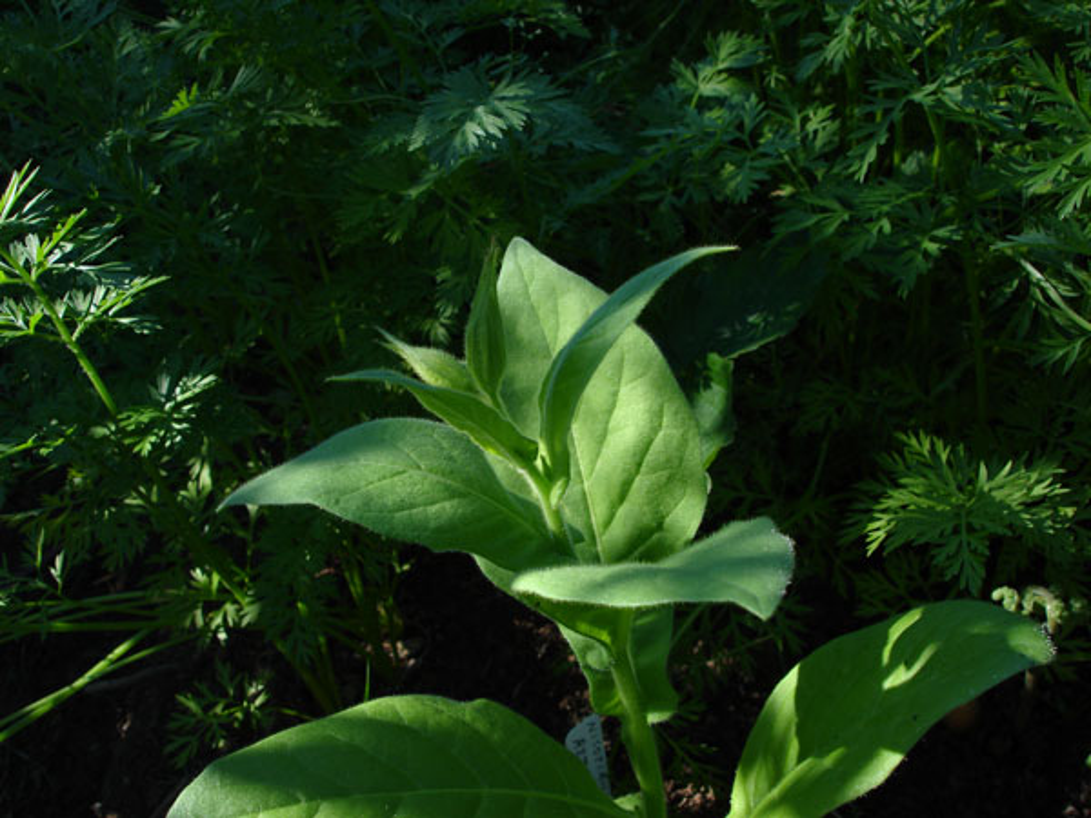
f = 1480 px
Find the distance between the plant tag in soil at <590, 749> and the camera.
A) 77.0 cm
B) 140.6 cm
A)
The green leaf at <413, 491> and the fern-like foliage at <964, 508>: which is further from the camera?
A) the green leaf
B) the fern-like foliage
B)
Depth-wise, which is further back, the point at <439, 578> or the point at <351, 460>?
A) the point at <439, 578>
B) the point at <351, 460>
A)
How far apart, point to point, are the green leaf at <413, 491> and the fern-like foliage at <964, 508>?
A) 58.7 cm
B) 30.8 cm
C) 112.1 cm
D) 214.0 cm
B)
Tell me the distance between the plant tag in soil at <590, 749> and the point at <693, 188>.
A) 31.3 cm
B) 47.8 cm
A)
